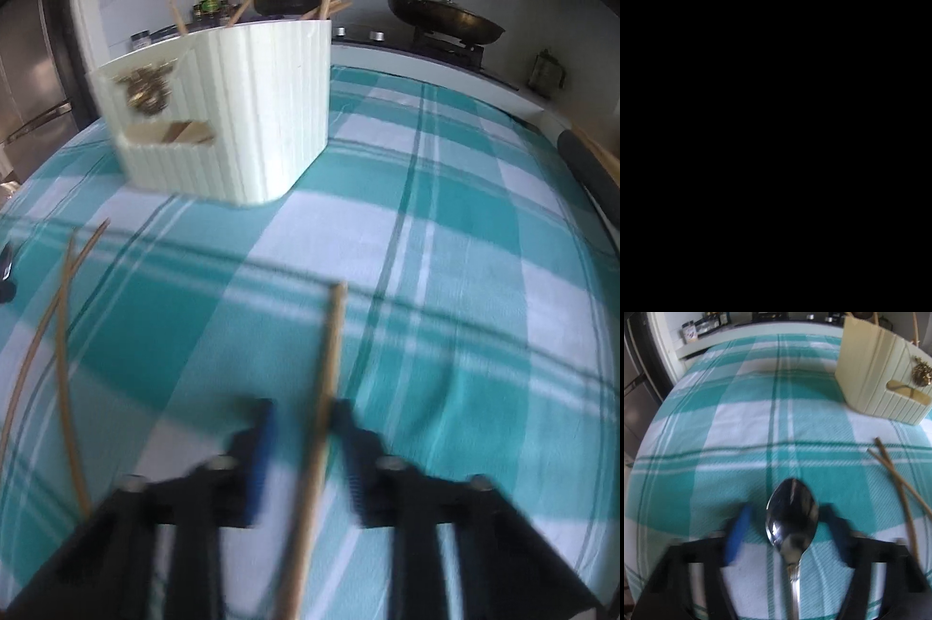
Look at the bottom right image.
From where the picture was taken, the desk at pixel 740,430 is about 16 cm away.
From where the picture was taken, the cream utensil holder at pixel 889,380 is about 11 cm away.
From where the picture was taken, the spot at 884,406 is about 15 cm away.
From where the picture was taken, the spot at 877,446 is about 14 cm away.
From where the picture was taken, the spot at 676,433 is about 17 cm away.
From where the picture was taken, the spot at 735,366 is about 25 cm away.
